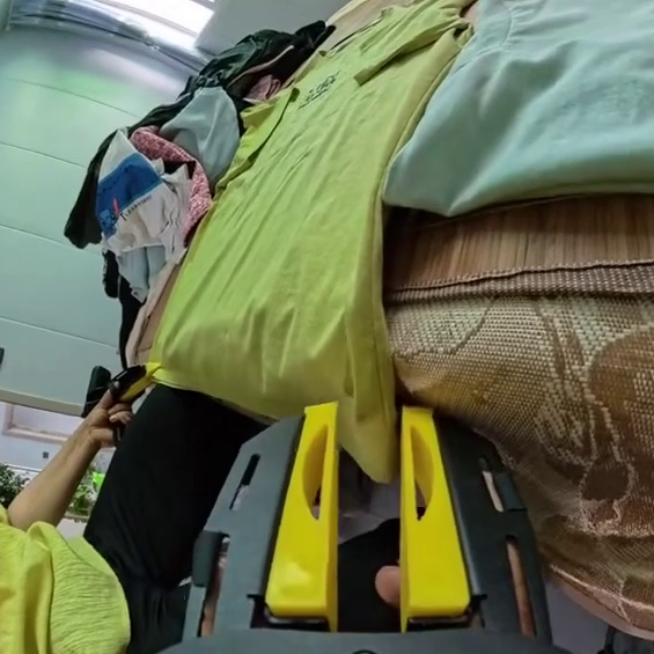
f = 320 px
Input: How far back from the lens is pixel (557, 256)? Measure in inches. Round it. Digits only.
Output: 5
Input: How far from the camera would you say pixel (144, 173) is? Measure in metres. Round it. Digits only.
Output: 0.89
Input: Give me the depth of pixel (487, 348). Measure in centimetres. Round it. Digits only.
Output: 13
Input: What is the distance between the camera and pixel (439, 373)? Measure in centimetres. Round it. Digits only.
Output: 15
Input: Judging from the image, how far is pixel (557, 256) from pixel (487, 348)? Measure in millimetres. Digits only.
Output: 51
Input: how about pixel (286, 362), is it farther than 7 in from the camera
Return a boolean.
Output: True
